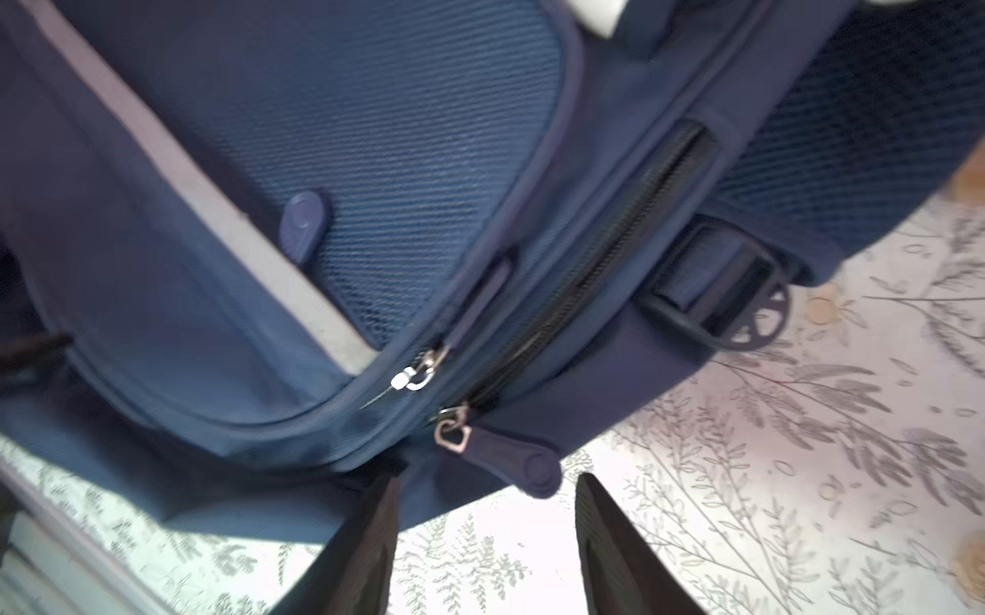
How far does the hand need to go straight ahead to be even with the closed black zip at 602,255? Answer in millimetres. 21 mm.
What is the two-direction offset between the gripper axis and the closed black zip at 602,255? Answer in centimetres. Right by 3.0 cm and up by 5.8 cm.
